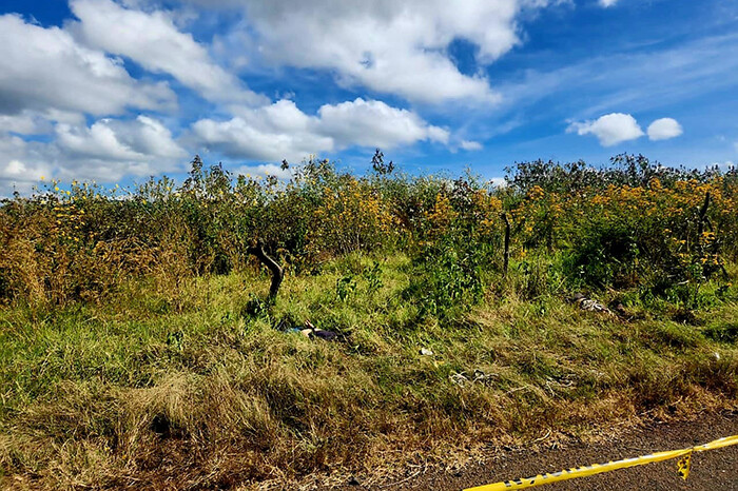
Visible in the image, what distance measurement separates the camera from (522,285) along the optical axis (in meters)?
5.49

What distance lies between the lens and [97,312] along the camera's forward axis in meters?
4.49

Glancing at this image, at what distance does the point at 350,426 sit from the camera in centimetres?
288

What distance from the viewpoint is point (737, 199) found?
23.9 ft

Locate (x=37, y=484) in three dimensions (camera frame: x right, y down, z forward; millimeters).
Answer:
(-1927, 1388, 2443)

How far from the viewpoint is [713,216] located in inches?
275

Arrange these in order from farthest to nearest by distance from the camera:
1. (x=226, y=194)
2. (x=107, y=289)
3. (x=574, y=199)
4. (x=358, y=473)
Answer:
(x=574, y=199) > (x=226, y=194) > (x=107, y=289) > (x=358, y=473)

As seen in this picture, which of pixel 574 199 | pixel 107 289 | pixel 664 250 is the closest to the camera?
pixel 107 289

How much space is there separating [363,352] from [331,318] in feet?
2.67

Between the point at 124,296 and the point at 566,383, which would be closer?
the point at 566,383

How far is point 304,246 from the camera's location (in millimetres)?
7016

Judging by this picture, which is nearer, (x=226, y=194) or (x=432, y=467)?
(x=432, y=467)

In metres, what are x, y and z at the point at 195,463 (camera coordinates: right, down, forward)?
(-1.08, 1.35, 2.61)

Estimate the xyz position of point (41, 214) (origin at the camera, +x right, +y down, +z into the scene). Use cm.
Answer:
(-434, -41, 557)

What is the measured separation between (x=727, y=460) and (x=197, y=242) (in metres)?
6.41

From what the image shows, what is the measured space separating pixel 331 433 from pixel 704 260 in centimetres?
542

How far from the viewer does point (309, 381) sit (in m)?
3.19

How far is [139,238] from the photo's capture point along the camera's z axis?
249 inches

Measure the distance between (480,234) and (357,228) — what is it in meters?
2.20

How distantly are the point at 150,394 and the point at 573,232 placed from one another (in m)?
7.12

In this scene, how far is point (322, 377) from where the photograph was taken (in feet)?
11.1

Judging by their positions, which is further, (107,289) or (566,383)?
(107,289)

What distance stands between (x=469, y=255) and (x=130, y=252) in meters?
4.73
